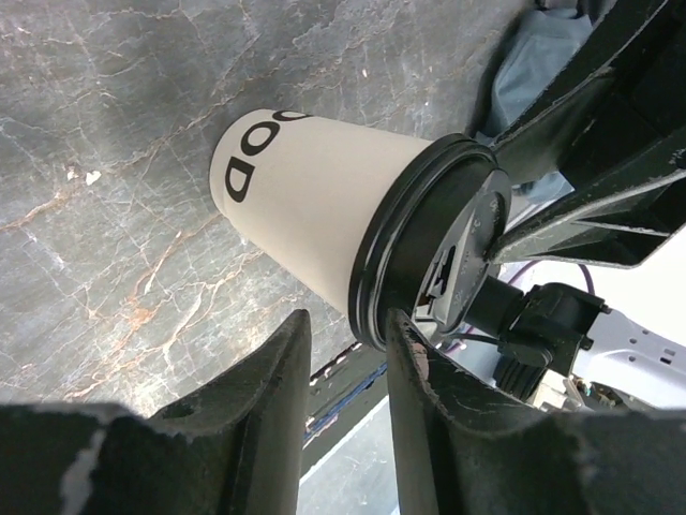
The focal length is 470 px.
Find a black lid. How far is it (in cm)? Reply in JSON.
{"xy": [437, 224], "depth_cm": 15.0}
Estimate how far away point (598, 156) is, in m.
0.231
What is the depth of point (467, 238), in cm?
16.9
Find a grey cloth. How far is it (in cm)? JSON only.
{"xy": [554, 31], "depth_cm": 39.2}
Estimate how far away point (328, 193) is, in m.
0.167
